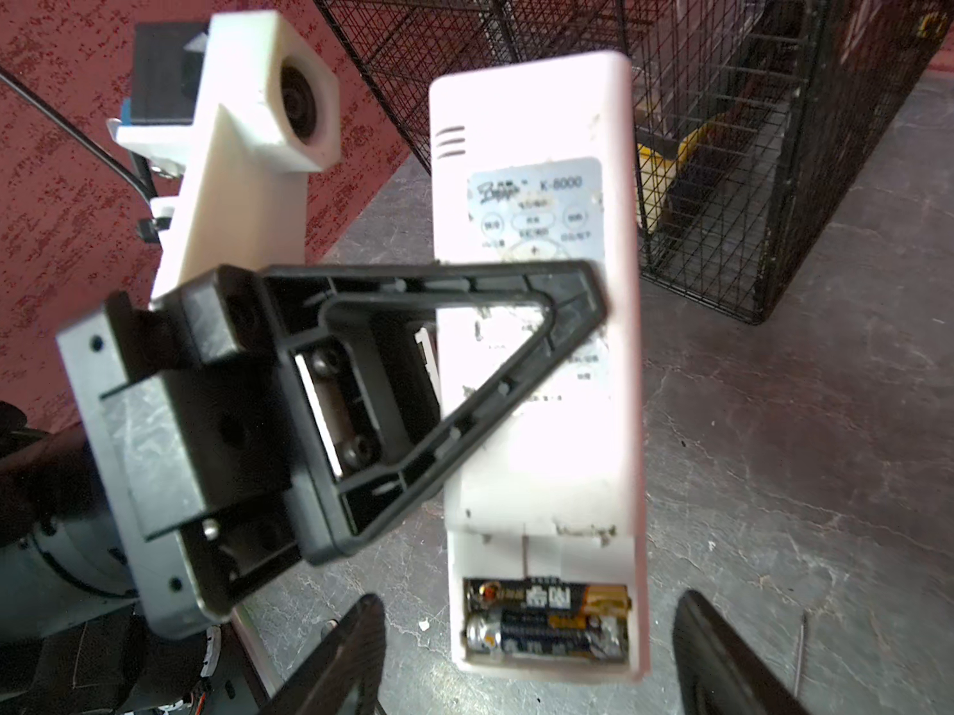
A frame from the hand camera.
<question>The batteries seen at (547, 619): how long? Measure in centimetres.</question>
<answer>4.4</answer>
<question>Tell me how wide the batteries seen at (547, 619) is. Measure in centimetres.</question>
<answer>2.1</answer>
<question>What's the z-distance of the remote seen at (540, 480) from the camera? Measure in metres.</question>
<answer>0.111</answer>
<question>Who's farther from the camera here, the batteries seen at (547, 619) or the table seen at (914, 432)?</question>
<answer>table</answer>
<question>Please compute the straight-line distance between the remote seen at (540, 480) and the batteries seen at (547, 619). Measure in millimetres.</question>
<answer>36</answer>
